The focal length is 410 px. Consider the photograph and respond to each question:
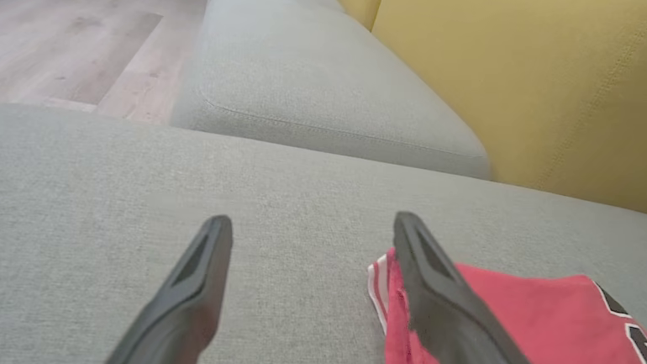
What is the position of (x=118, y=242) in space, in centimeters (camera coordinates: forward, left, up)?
(26.6, 13.6, -4.0)

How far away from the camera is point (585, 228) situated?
479 millimetres

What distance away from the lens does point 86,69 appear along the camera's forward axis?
1.372 meters

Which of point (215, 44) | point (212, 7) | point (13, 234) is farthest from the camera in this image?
point (212, 7)

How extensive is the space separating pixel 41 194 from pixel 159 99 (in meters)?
1.119

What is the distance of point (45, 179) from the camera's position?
0.304m

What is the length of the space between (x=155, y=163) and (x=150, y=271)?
0.138 m

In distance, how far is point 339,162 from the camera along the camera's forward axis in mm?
473

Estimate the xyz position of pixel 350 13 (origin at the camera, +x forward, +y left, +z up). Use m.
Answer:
(1.882, -0.123, 0.764)

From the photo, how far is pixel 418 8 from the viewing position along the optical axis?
1266mm

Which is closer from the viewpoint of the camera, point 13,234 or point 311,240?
point 13,234

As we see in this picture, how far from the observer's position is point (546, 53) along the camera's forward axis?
73.8 cm

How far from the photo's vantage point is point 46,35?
154.0 cm

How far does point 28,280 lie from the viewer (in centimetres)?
22.5

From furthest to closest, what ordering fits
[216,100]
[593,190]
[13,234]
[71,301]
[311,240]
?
[593,190], [216,100], [311,240], [13,234], [71,301]

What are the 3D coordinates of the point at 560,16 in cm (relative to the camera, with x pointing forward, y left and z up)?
(72.8, -41.5, 29.1)

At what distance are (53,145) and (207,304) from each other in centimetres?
34.9

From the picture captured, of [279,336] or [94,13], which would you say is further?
[94,13]

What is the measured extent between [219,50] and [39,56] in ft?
3.260

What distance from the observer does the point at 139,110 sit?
1.224m

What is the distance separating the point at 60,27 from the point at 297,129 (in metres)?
1.555

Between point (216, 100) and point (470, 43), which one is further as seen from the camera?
point (470, 43)

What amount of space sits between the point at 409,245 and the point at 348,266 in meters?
0.216
